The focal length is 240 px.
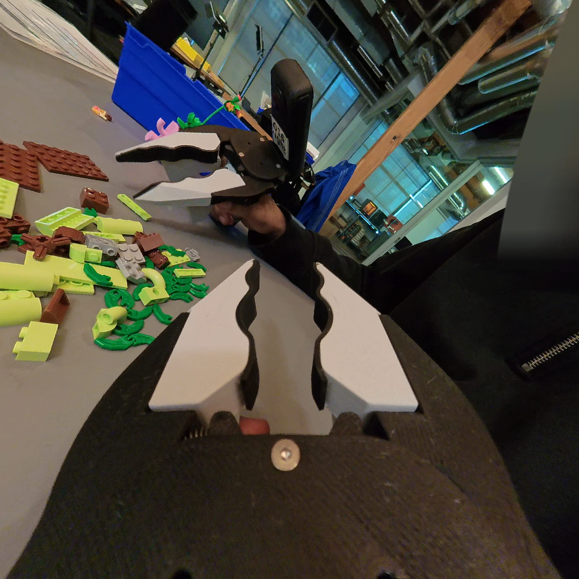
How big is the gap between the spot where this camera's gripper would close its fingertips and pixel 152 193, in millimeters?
153

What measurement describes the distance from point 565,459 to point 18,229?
0.370 m

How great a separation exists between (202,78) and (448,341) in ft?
15.413

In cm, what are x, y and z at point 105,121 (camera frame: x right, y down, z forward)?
(-24.5, -22.5, 32.4)

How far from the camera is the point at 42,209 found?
166mm

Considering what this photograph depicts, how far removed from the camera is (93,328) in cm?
13.5

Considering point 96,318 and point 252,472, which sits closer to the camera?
point 252,472

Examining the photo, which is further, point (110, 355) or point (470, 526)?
point (110, 355)

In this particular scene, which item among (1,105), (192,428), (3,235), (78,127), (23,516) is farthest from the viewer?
(78,127)

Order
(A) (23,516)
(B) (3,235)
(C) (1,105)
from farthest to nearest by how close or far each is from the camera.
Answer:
1. (C) (1,105)
2. (B) (3,235)
3. (A) (23,516)

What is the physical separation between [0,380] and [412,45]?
5107 mm

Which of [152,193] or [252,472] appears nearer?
[252,472]

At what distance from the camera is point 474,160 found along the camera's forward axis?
3391mm

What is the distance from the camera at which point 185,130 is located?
0.249 meters

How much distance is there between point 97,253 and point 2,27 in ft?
1.356

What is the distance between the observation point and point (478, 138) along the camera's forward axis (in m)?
3.470

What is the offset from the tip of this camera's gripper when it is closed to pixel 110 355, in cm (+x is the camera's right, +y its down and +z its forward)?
(-9.8, 5.1, -1.9)

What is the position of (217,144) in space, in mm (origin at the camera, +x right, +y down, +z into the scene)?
(-77, -155, 259)

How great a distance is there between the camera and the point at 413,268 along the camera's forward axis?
36.7 centimetres

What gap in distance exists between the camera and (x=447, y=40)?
2.971 metres

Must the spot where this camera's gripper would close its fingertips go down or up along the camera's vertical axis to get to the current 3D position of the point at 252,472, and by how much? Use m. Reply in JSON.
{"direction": "down", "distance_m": 0.050}

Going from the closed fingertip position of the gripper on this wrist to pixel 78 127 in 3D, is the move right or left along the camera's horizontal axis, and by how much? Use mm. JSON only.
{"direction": "left", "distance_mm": 234}

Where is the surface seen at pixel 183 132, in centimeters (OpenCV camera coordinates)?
(-10.8, -16.0, 24.7)

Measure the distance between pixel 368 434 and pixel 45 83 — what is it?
469mm

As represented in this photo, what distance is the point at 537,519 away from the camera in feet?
0.520

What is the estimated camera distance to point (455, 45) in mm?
2940

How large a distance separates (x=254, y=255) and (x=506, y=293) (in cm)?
30.2
